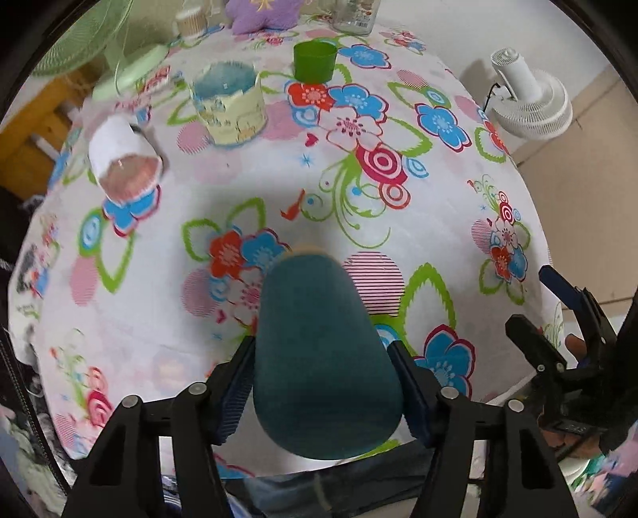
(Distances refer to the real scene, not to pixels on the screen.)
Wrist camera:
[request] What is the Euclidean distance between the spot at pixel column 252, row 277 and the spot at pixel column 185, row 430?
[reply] 14.0 cm
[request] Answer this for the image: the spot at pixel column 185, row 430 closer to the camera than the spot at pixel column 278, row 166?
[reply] yep
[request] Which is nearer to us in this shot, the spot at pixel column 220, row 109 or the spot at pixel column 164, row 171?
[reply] the spot at pixel column 220, row 109
